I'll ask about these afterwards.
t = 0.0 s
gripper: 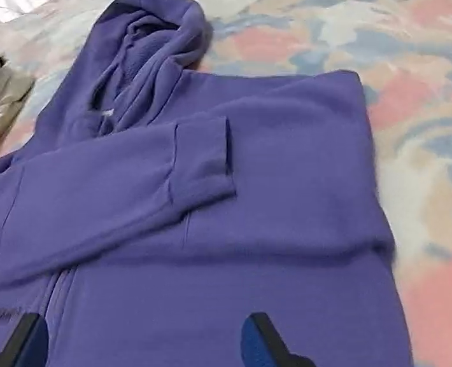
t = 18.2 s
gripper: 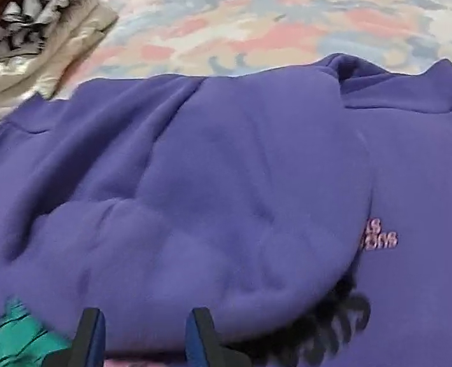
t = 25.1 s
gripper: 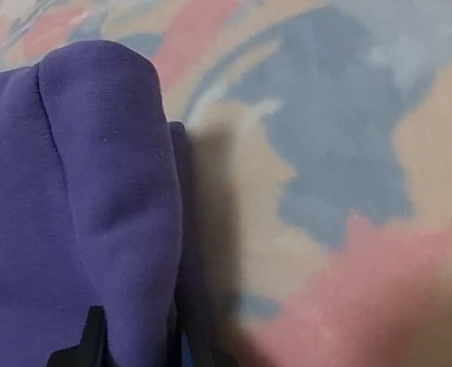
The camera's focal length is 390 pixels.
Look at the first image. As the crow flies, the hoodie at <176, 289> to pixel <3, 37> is 111.5 cm.
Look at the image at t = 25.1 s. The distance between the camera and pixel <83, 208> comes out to 12.2 cm.
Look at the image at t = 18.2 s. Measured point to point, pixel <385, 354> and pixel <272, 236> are 8.0 cm apart.
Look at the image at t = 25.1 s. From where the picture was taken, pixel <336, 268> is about 12.0 cm away.
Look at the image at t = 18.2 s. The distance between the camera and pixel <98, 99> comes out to 30.8 cm.
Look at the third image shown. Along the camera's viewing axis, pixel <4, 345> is 12.1 cm out.
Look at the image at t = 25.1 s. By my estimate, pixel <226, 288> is 13.5 cm from the camera.
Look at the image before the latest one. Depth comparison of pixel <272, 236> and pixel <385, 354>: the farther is pixel <272, 236>.
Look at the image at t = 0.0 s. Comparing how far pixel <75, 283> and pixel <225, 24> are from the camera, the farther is pixel <225, 24>.
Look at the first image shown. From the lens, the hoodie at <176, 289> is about 26.1 cm away.
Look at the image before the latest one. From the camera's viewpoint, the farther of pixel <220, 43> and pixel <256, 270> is pixel <220, 43>.
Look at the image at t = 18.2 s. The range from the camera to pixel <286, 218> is 19.2 cm.
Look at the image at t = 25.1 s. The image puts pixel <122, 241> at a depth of 11.6 cm.
